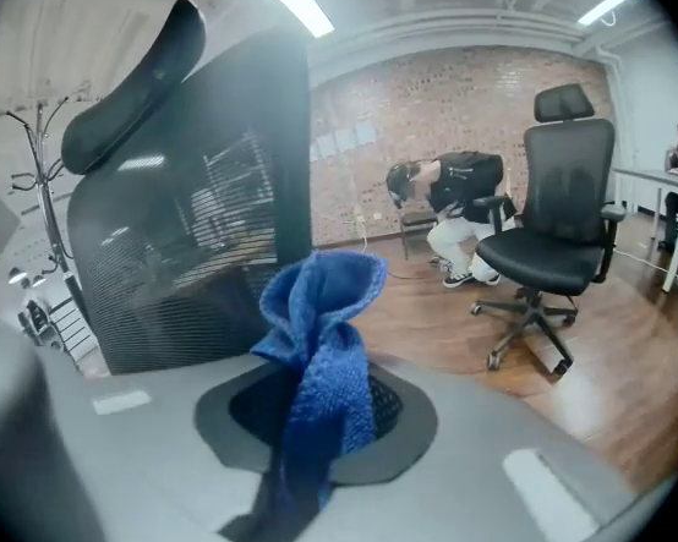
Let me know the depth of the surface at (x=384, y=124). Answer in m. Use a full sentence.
The z-distance from the camera to the surface at (x=384, y=124) is 1.84 meters.
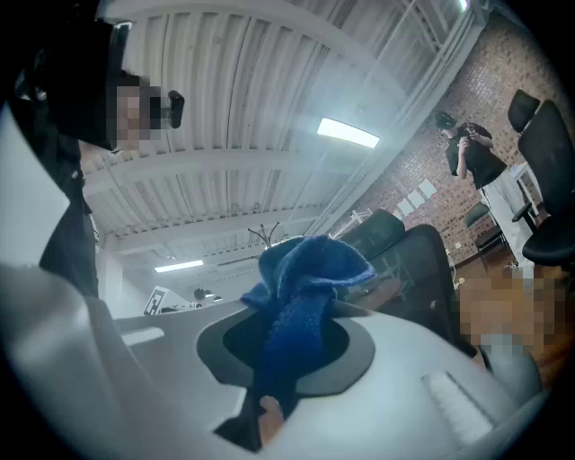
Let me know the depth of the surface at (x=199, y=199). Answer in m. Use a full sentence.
The z-distance from the camera to the surface at (x=199, y=199) is 2.13 meters.
